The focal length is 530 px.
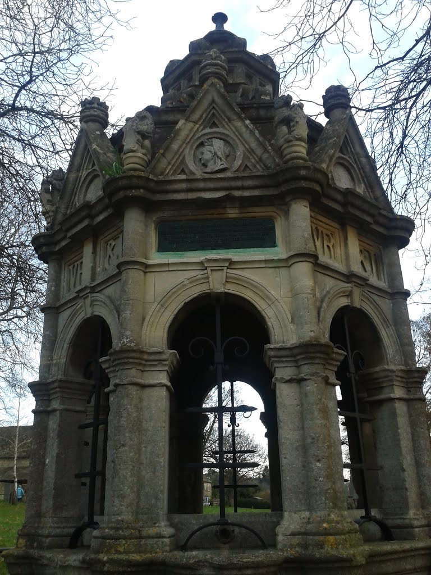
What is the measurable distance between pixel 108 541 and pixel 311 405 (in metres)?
2.48

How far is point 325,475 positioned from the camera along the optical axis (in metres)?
5.42

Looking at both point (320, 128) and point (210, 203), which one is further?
point (320, 128)

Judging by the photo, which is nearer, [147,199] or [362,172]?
[147,199]

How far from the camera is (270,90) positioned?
951 cm

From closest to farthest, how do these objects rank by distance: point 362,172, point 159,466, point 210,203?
point 159,466 < point 210,203 < point 362,172

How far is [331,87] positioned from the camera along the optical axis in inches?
331

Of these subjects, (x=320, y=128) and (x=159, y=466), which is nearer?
(x=159, y=466)

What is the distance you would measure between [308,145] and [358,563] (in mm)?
5774

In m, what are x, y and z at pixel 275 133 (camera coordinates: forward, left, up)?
(7.11, -0.81, 2.07)

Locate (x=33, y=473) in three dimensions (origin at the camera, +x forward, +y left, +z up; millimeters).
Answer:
(7016, 2411, -2463)

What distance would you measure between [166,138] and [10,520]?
1892 centimetres

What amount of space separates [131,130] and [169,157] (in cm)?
61

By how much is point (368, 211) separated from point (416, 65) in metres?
2.90

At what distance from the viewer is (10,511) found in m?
26.8

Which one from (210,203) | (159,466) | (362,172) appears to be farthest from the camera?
(362,172)

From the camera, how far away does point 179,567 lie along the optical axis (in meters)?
5.07

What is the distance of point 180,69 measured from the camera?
32.5 ft

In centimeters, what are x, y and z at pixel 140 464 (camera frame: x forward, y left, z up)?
(569, 80, -190)

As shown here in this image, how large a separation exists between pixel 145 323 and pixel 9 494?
37944 mm

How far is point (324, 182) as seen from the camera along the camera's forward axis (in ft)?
21.9

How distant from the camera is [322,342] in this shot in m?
5.86

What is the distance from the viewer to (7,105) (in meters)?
6.05
